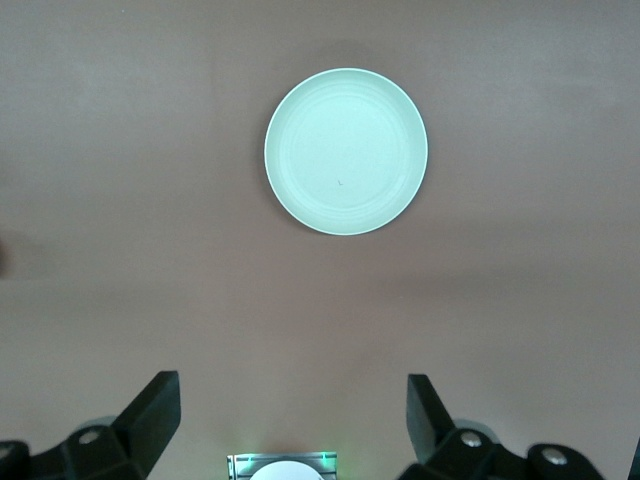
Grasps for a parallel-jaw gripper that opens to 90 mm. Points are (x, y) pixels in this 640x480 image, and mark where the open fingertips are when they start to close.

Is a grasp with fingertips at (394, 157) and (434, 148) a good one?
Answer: Yes

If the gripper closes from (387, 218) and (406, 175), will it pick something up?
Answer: No

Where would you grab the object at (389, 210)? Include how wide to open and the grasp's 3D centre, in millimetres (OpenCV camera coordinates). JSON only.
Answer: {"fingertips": [[382, 179], [410, 215]], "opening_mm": 67, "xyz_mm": [108, -64, 564]}

